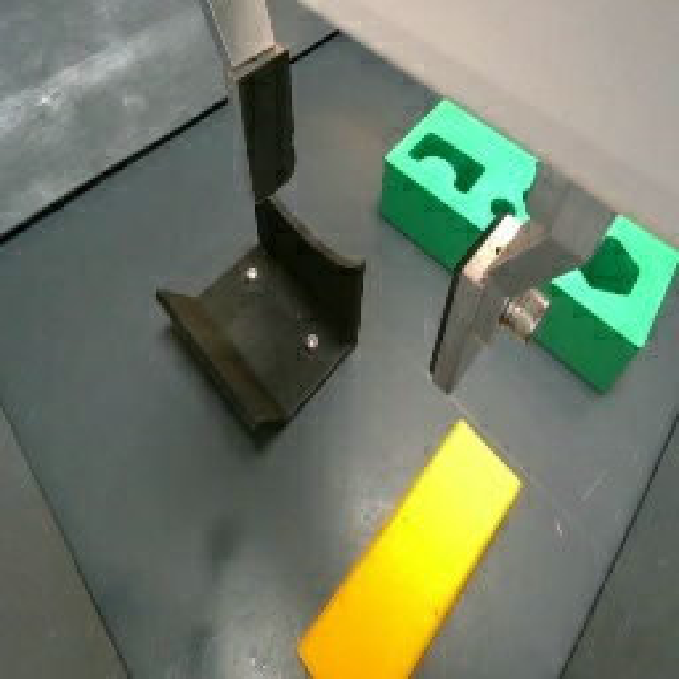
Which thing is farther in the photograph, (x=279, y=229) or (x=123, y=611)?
(x=279, y=229)

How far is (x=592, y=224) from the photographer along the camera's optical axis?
85 millimetres

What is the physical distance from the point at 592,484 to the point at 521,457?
51 millimetres

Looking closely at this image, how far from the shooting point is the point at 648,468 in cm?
30.2

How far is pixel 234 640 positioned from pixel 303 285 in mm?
204

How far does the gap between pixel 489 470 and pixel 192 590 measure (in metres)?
0.198

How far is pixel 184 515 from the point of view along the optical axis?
28.1 centimetres

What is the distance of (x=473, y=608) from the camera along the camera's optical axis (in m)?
0.259

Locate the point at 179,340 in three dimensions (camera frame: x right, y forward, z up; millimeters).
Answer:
(-127, 344, -1)

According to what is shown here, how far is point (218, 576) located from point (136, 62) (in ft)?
1.316

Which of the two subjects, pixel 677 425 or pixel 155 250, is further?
pixel 155 250

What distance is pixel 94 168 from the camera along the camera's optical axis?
0.417 m

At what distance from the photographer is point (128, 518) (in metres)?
0.280

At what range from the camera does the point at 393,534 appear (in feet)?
0.814

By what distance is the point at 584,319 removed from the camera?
1.015 feet

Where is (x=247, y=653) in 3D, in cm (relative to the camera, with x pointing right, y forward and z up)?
(-5.0, 24.6, -14.2)

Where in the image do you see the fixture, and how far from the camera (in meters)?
(266, 324), 0.343 meters

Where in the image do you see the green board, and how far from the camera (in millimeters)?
[457,221], 350 millimeters

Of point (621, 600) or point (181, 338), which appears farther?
point (181, 338)
